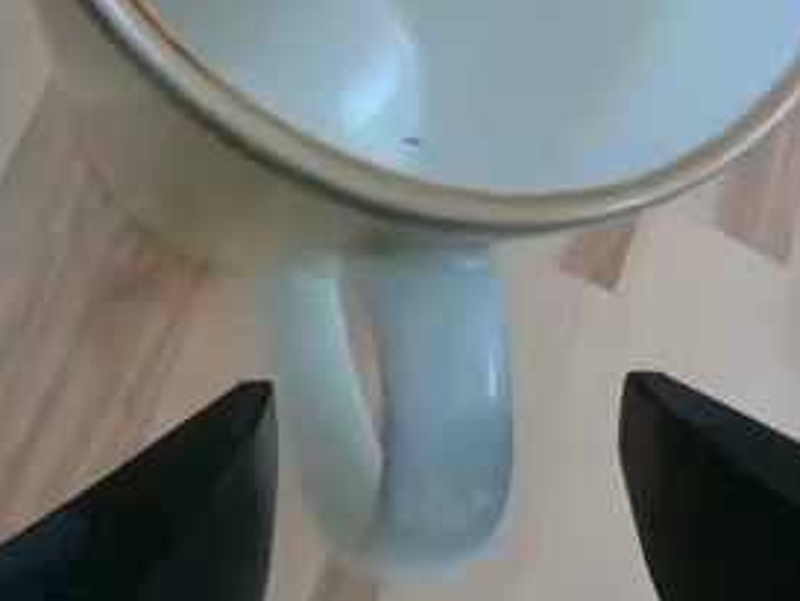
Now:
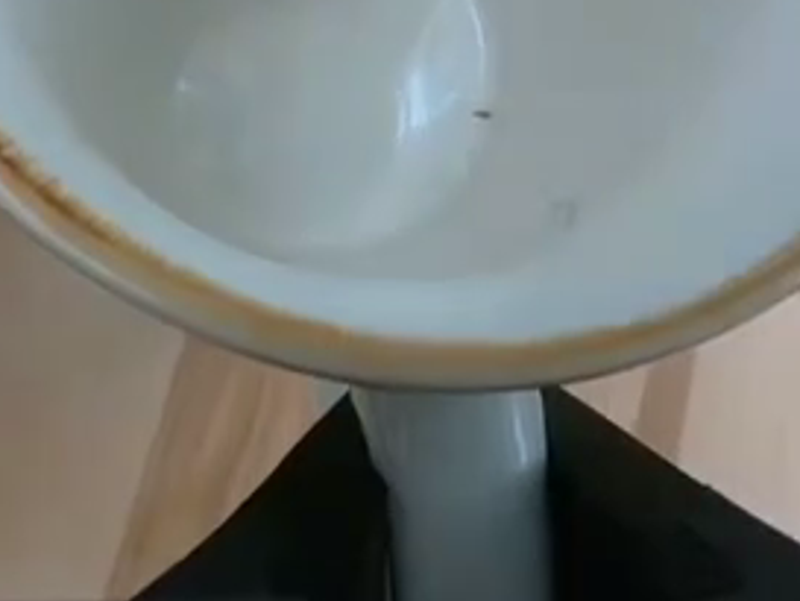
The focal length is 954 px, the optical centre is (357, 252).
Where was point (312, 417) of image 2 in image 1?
[95, 320]
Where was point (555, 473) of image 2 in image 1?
on the gripper
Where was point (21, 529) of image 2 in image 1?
out of view
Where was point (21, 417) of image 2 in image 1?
out of view
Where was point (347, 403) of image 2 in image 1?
on the gripper
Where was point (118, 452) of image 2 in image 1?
out of view
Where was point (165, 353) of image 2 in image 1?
out of view
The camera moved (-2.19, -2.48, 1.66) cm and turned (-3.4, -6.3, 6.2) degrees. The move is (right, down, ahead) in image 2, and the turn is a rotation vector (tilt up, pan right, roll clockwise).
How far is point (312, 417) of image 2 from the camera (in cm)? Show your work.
In image 1: (95, 320)
Lens distortion: small
Without the rotation = (95, 320) rotated by (3.4, 6.3, -6.2) degrees = (211, 284)
Parallax in y = 284 - 417 = -133 px
Pixels from centre = 284 - 252 = 32 px
Depth = (focal length * move down - pixels from centre * move ahead) / parallax = (954 * (-2.48) - 32 * 1.66) / (-133) = (-2365.92 - 53.12) / (-133) = -2419.04 / (-133) = 18.2 cm
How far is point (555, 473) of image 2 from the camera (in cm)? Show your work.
In image 1: it moves with the camera, so can't triangulate
Depth by eye ≈ 8.2 cm
